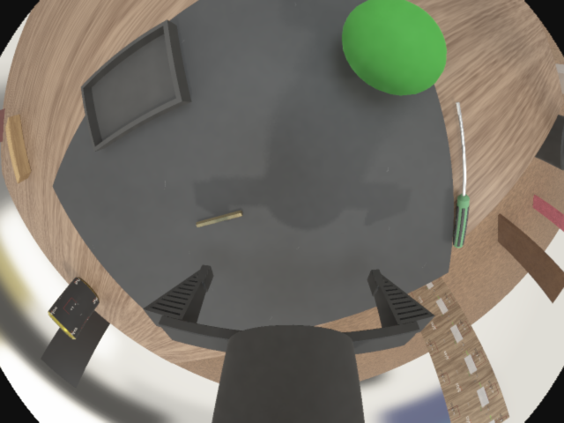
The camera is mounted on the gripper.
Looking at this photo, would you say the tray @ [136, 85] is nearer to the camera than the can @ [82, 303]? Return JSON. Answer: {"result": true}
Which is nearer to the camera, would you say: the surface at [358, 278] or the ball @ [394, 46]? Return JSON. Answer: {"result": "ball @ [394, 46]"}
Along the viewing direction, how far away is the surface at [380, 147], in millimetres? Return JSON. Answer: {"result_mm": 120}
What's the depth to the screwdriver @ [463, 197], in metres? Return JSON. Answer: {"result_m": 0.122}
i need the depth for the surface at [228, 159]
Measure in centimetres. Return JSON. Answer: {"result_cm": 12.9}
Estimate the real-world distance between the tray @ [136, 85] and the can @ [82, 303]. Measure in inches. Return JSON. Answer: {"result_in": 15.0}
